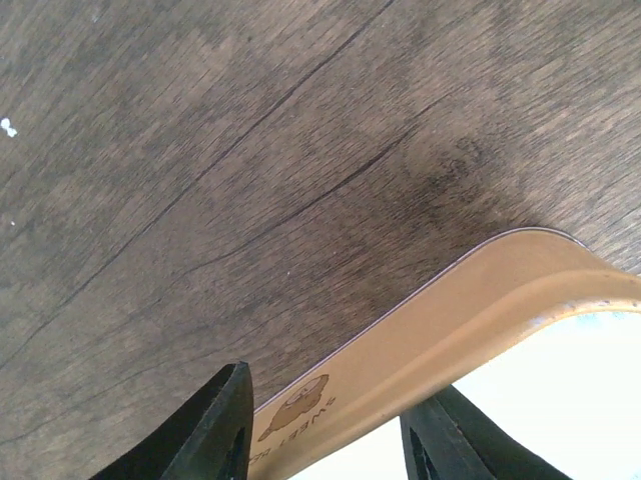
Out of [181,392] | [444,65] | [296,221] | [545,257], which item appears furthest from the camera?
[181,392]

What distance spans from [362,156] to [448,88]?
0.100 ft

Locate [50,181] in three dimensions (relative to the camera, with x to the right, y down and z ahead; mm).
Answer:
(-108, -25, 154)

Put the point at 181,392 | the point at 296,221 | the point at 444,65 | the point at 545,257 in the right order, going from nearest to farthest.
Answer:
the point at 545,257 < the point at 444,65 < the point at 296,221 < the point at 181,392

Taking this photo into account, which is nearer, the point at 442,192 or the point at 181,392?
the point at 442,192

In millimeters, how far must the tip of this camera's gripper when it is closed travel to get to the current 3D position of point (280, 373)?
53

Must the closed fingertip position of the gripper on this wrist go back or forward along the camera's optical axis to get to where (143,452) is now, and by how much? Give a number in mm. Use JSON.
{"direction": "back", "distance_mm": 38}

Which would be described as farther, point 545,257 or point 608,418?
point 608,418

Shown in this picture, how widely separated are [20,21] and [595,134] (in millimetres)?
194

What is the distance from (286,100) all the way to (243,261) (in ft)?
0.18

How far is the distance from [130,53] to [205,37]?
0.097 feet

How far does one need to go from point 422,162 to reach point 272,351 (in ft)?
0.27

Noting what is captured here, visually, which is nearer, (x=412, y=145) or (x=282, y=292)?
(x=412, y=145)

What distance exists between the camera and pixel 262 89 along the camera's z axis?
123 millimetres

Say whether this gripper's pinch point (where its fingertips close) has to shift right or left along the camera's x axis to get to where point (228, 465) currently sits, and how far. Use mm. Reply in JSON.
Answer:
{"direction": "left", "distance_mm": 21}

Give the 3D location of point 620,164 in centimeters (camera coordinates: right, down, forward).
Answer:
(7.8, -2.1, 10.2)

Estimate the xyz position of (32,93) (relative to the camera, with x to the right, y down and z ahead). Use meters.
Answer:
(-0.111, -0.057, 0.147)

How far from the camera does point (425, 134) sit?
0.11 m

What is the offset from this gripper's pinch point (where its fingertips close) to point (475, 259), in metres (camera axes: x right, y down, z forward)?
(0.042, -0.030, 0.015)

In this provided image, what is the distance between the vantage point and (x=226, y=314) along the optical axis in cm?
14.4

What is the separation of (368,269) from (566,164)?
0.208ft

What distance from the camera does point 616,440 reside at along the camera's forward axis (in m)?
0.12

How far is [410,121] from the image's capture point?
0.374 feet

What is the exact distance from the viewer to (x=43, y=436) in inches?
7.33

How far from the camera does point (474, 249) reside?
0.382ft

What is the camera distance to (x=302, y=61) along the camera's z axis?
118mm

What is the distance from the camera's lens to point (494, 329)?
0.231 feet
